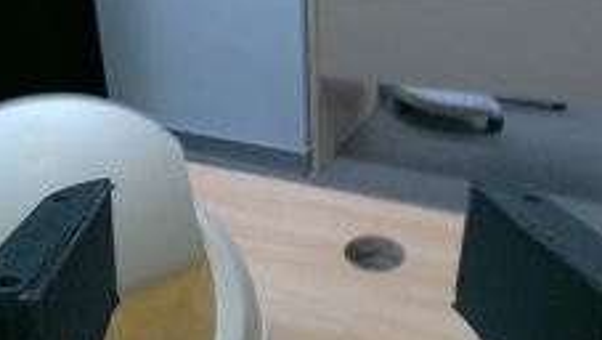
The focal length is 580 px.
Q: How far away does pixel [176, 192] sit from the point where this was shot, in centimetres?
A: 18.8 centimetres.
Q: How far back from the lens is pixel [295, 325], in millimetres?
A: 407 millimetres.
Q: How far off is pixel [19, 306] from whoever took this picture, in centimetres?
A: 6.4 centimetres.
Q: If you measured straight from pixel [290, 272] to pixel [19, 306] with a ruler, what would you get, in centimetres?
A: 40.1 centimetres.
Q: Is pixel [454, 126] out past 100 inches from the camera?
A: No.
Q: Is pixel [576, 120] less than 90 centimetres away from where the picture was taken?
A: No.
